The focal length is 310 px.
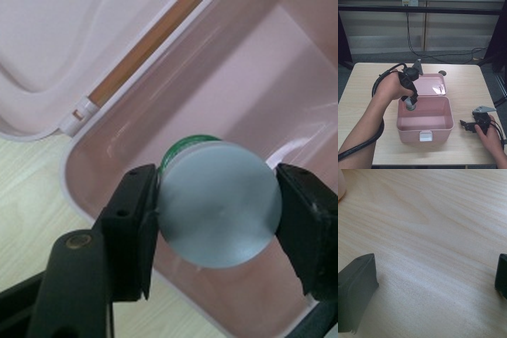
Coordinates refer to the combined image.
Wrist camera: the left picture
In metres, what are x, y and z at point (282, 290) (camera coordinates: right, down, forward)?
(0.074, 0.079, 0.193)

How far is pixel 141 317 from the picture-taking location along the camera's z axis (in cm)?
30.4

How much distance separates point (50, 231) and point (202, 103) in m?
0.18

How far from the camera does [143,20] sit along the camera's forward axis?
6.35 inches

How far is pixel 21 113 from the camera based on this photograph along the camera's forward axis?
16.6 cm

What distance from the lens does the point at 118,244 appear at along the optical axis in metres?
0.07

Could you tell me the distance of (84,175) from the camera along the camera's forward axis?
0.578ft

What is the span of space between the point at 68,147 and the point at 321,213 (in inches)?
4.58

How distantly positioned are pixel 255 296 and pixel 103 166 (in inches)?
6.33

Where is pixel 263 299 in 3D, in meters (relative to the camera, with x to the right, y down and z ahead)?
(0.062, 0.085, 0.196)

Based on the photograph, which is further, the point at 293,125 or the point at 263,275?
the point at 293,125

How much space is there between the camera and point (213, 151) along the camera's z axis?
3.60 inches

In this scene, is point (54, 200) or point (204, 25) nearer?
point (204, 25)

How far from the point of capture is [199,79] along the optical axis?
0.877ft

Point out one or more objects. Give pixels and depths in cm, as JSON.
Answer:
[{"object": "grey-capped jar", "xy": [217, 203], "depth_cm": 9.3}]

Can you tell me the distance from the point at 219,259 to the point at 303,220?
0.03 m

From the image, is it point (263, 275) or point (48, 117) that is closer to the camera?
point (48, 117)

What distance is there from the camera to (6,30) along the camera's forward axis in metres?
0.17
